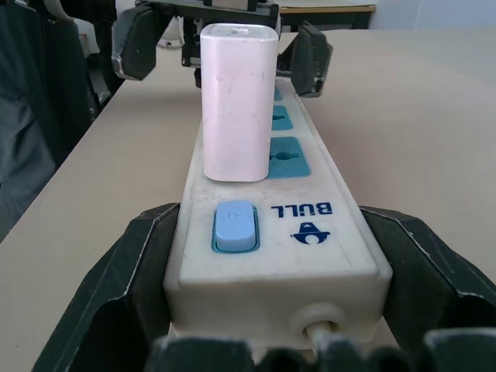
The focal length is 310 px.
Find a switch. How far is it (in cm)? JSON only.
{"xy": [235, 230], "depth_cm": 7.9}
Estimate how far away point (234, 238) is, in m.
0.077
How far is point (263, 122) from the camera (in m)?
0.094
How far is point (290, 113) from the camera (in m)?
0.157
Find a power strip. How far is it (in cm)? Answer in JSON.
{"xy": [312, 266], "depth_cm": 7.3}
